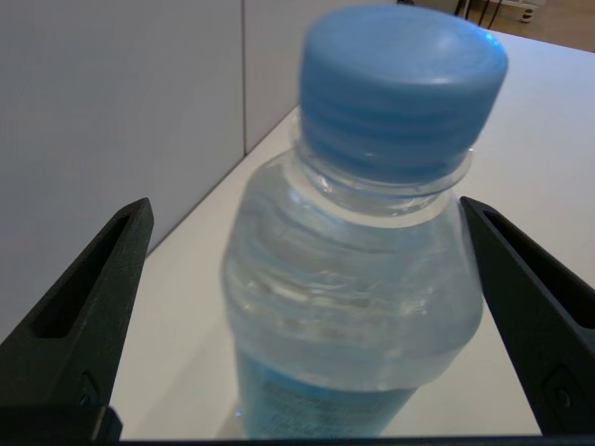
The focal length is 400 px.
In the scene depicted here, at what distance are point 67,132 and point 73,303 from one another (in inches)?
4.35

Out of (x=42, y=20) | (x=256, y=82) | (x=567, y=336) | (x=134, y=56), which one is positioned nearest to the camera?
(x=567, y=336)

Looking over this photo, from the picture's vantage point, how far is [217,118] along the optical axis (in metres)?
0.268

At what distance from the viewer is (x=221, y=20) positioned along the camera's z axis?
0.759 ft

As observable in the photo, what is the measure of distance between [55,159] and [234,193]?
148mm

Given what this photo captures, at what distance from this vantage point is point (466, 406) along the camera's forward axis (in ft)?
0.665

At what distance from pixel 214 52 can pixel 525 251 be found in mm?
204

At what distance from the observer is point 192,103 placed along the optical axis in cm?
23.7

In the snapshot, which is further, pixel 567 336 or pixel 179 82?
pixel 179 82

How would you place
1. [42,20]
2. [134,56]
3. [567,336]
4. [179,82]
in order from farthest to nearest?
[179,82], [134,56], [42,20], [567,336]

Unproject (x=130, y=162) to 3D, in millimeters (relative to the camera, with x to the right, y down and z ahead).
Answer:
(-88, -32, 207)

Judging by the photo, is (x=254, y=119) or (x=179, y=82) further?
(x=254, y=119)

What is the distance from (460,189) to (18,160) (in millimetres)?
290

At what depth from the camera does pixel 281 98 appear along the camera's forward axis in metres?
0.351

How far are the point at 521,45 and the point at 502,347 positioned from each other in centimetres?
45.3

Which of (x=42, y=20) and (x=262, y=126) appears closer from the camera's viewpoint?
(x=42, y=20)

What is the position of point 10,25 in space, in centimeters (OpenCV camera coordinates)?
(-9.5, -6.6, 12.8)

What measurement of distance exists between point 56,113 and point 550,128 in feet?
1.354

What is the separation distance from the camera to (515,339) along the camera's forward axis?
0.094 meters

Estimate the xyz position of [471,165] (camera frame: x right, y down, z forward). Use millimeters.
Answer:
(145, -48, 340)

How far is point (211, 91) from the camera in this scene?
25.0 centimetres

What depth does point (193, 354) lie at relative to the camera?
8.32 inches

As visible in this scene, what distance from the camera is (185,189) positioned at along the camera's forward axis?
0.267 meters
